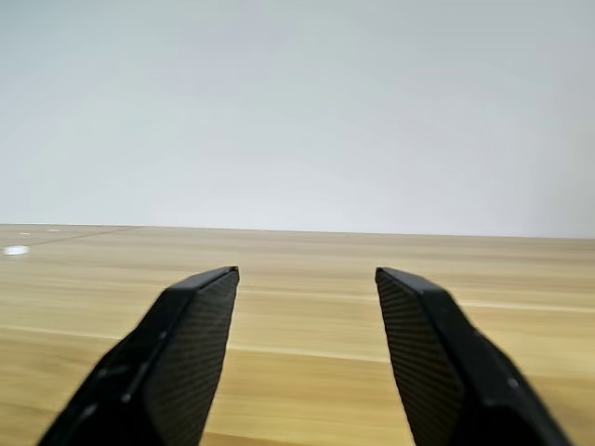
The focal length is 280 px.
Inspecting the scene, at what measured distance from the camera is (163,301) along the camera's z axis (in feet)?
0.223

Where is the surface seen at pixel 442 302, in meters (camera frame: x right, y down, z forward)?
(0.034, 0.015, 0.068)

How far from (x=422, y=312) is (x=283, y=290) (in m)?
0.279

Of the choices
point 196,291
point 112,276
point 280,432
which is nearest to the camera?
point 196,291

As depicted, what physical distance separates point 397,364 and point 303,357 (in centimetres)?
14.4

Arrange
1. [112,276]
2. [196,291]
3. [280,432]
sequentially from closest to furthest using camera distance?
[196,291] → [280,432] → [112,276]

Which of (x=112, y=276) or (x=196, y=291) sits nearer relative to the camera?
(x=196, y=291)

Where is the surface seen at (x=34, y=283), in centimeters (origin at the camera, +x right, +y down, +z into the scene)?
(-33.1, 5.4, 34.8)

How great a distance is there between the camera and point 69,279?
367 mm

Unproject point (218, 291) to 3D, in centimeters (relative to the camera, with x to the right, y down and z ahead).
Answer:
(-2.4, 1.5, 8.4)

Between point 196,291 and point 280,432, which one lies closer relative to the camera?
point 196,291

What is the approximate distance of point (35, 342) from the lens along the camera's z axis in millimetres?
231

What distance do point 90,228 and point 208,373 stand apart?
2.456 ft

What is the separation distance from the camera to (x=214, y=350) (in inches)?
3.23

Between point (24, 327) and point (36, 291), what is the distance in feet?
0.315

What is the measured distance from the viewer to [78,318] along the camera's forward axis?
27.0cm

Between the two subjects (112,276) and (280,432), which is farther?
(112,276)

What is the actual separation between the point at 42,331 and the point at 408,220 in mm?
599

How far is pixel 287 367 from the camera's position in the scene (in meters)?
0.204

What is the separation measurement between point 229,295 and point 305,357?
0.144 meters

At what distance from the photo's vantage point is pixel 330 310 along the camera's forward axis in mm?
292

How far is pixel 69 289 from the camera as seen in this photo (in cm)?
33.4

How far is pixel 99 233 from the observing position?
618 mm
